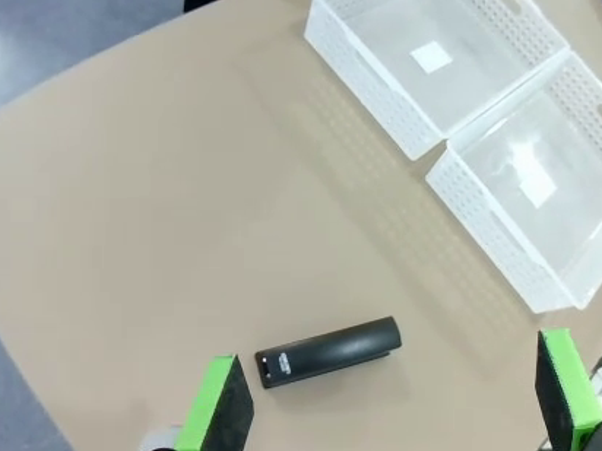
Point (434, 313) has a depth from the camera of 20 inches.
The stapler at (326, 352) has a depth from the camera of 16 inches.
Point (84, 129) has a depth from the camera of 19 inches.
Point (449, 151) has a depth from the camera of 19 inches.
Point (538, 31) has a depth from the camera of 25 inches.
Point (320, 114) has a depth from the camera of 22 inches.
